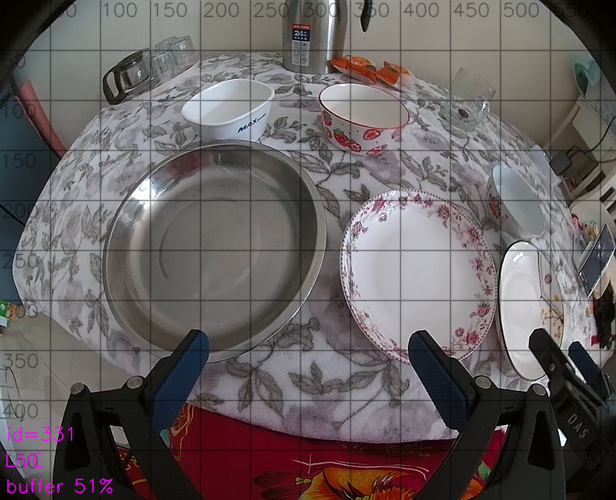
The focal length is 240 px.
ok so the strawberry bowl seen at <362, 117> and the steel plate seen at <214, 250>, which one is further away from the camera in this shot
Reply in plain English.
The strawberry bowl lies farther out.

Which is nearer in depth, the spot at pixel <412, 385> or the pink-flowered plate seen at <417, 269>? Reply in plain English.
The spot at pixel <412, 385>.

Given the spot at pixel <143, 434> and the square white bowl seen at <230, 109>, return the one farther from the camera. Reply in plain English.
The square white bowl seen at <230, 109> lies farther out.

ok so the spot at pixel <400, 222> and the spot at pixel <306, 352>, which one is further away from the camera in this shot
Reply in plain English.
The spot at pixel <400, 222> lies farther out.

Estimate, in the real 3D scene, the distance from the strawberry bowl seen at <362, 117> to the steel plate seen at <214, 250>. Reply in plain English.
Around 27.7cm, point to point.

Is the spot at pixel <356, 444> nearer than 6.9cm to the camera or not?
No

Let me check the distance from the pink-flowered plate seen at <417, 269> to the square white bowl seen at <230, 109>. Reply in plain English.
It's about 33.4cm.

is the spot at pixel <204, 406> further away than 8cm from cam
Yes

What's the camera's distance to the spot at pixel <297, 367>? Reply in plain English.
The camera is 18.8cm from the spot at pixel <297, 367>.

